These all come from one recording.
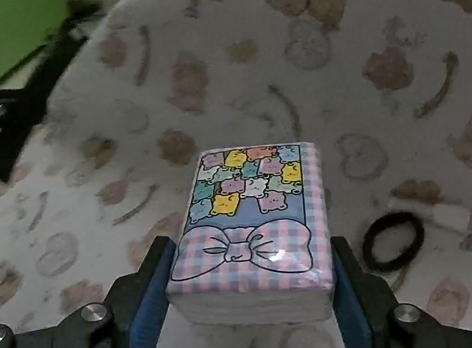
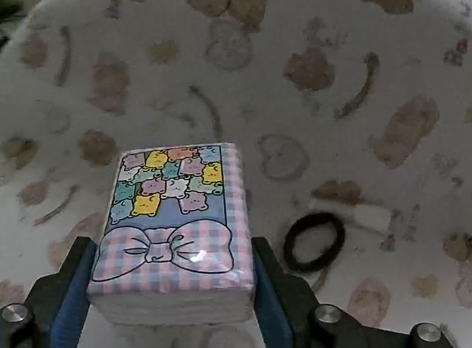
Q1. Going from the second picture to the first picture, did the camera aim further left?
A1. yes

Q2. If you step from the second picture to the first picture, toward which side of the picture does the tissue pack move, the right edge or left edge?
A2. right edge

